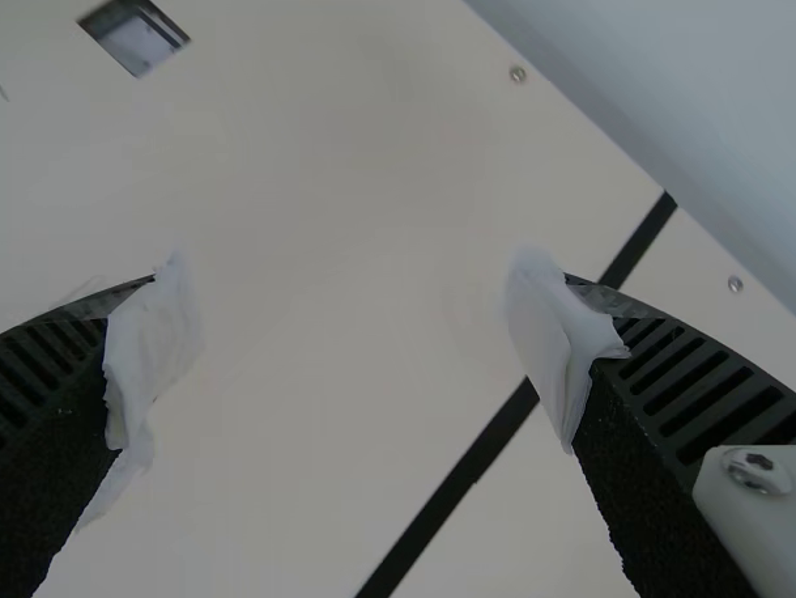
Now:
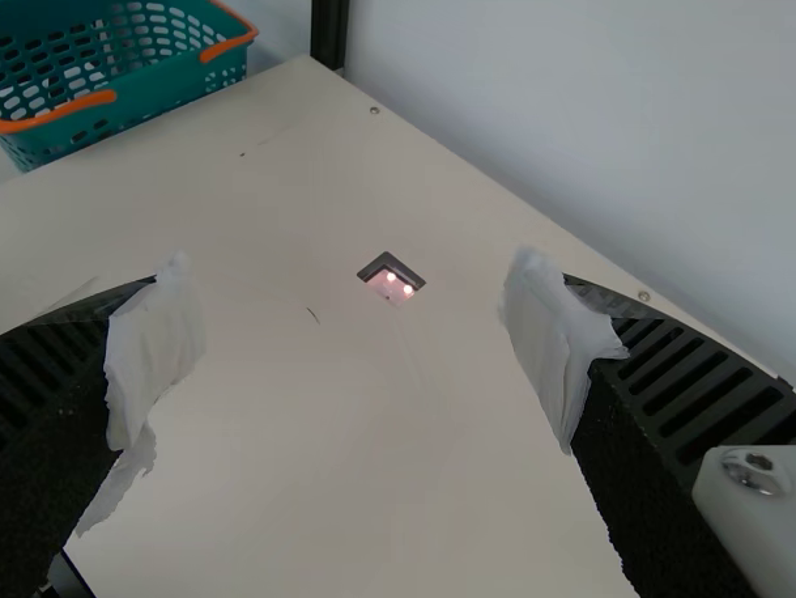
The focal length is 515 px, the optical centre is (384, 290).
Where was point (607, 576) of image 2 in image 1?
[380, 440]
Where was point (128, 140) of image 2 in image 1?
out of view
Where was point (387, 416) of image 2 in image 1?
[105, 241]
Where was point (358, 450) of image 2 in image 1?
[56, 289]
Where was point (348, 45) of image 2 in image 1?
out of view
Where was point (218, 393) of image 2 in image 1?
out of view
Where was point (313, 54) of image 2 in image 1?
out of view
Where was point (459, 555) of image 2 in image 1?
[188, 421]
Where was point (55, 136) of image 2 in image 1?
out of view
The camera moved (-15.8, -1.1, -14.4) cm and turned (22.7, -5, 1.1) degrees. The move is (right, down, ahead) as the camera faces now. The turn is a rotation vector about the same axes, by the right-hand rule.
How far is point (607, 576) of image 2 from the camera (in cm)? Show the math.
Same point in image 1: (380, 440)
Lens distortion: small
With the camera's turn undone = (380, 440) rotated by (-22.7, 5, -1.1) degrees = (436, 707)
Disparity in x = 436 - 607 = -171 px
Pixels from centre = 436 - 384 = 52 px
Depth = (focal length × move right - pixels from centre × move ahead) / disparity = (515 × (-15.8) - 52 × (-14.4)) / (-171) = (-8137 - (-748.8)) / (-171) = -7388.2 / (-171) = 43.2 cm
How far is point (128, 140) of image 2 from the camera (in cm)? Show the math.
Same point in image 1: out of view, so can't triangulate
Estimated depth ≈ 65.2 cm
